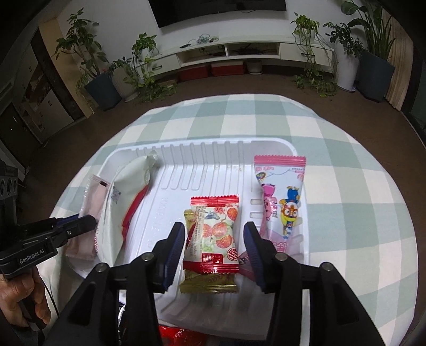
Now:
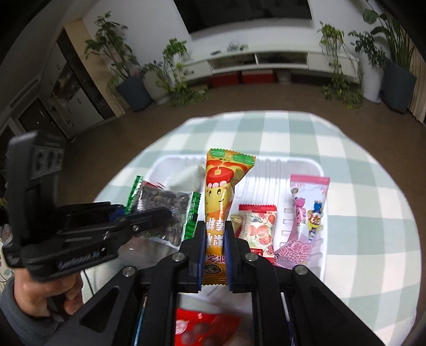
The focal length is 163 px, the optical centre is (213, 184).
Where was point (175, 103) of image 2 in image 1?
[144, 99]
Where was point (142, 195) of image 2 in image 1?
moved
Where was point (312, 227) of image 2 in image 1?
[287, 221]
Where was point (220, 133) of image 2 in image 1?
[178, 120]
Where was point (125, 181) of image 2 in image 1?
[82, 181]
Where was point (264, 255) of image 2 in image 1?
[224, 261]
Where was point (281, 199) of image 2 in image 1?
[246, 188]
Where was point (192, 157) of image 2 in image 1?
[144, 148]
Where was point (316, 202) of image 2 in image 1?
[290, 189]
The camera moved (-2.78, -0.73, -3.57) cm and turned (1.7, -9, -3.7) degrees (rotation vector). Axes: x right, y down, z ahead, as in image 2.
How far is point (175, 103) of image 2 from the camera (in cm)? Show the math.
In image 1: (144, 99)
Lens distortion: too large to triangulate
Depth by eye ≈ 166.7 cm
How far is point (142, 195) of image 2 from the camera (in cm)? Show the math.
In image 1: it moved, so can't triangulate
Depth by eye ≈ 15.3 cm
